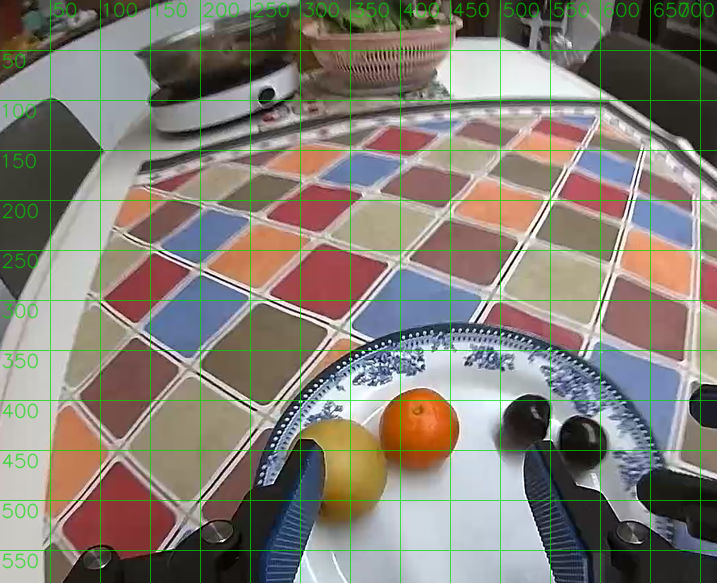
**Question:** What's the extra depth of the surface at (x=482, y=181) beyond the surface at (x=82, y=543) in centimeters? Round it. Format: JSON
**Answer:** {"result_cm": 21}

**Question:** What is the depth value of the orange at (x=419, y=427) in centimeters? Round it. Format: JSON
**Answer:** {"result_cm": 20}

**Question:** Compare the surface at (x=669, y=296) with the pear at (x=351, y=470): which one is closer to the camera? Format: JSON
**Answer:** {"result": "pear at (x=351, y=470)"}

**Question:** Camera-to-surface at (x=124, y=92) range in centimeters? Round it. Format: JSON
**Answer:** {"result_cm": 149}

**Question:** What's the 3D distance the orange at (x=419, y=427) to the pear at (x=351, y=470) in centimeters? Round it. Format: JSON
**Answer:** {"result_cm": 4}

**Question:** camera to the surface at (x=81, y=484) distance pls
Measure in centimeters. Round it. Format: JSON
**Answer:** {"result_cm": 22}

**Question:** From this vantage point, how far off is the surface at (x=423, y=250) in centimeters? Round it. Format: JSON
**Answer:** {"result_cm": 34}

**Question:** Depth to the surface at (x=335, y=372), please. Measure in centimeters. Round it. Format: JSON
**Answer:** {"result_cm": 25}

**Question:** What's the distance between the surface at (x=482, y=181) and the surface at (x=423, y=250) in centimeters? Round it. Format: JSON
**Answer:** {"result_cm": 12}

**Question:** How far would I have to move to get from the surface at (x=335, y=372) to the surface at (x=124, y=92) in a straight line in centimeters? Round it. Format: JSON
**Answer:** {"result_cm": 181}

